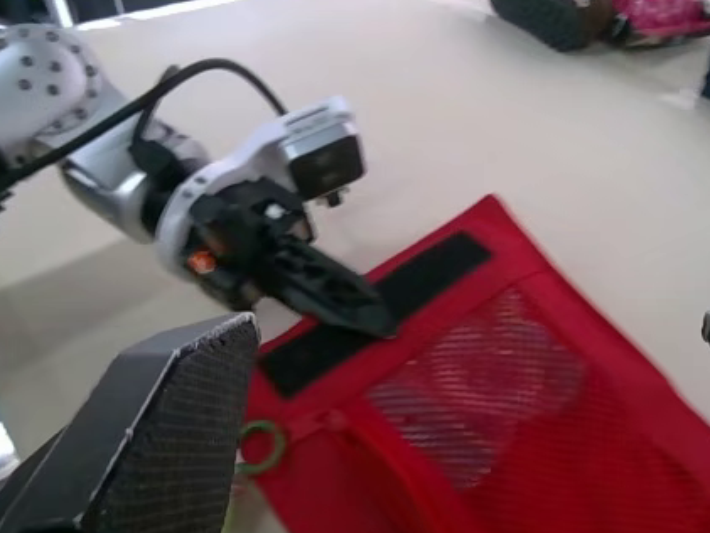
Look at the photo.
How far from the camera would you say the surface at [312, 279] is?
(A) 3.3 inches
(B) 1.7 inches
(C) 6.4 inches
(D) 12.4 inches

D

Tell me how far into the scene the surface at [393, 447] sits, measured from the camera.
(A) 6.9 inches
(B) 17.3 inches
(C) 10.9 inches

C

Need the closer of the surface at [552, 506] and the surface at [112, 29] to the camera.
(A) the surface at [112, 29]
(B) the surface at [552, 506]

B

